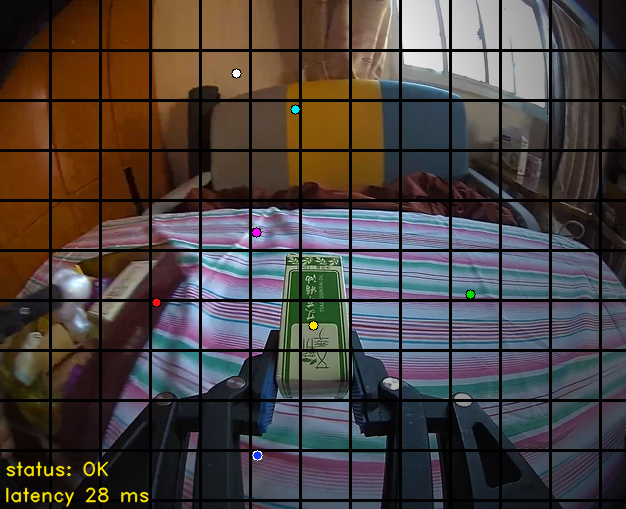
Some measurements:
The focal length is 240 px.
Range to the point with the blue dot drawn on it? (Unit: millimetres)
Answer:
125
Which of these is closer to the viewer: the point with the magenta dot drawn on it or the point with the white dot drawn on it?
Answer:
point with the magenta dot drawn on it
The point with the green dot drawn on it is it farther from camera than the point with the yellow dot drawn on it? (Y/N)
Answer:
Y
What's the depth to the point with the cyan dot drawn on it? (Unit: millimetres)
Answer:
797
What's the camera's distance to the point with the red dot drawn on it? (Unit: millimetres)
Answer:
228
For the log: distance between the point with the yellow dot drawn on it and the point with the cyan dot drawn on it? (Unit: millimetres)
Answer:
974
